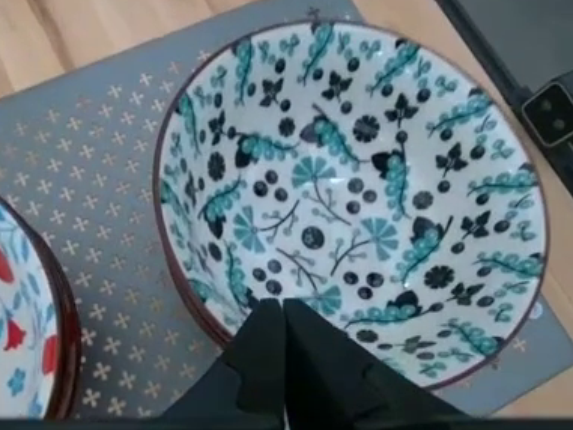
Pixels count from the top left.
[request] Locate the top blue-green bowl with one point. If something is missing from the image, reply "n/a".
[reply] [357, 178]
[request] For this image, determine the depth of point [106, 197]. Tell me briefly.
[reply] About 0.217 meters.
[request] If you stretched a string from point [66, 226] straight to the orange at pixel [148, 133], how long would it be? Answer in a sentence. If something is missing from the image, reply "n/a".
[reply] n/a
[request] what depth is point [525, 387] at
Tell me briefly.
[reply] 0.218 meters.
